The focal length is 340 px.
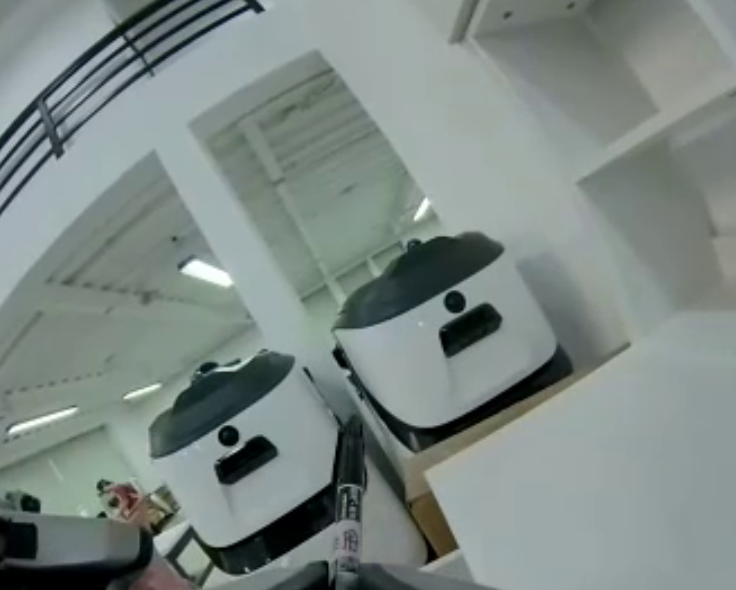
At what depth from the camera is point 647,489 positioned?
0.641 ft

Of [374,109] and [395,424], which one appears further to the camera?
[374,109]

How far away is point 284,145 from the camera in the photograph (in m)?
2.744

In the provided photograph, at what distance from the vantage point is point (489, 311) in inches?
32.58

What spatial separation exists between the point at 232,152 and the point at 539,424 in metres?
2.689

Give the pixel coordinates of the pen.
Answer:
[340, 557]

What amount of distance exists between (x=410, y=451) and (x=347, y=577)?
2.671ft

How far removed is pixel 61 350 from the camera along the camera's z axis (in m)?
2.872

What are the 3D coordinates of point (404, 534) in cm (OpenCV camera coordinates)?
(12.1, 69.9, 83.0)

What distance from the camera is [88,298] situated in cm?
251.3

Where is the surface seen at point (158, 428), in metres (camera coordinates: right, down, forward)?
(-0.568, 0.332, 0.758)

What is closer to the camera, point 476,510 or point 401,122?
point 476,510

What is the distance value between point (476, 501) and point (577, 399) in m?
0.202

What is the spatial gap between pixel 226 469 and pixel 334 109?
2.747 metres

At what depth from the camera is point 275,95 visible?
6.391 feet

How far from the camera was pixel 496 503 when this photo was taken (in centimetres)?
27.7

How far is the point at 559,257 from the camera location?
95.4cm

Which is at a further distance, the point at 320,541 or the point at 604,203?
the point at 320,541
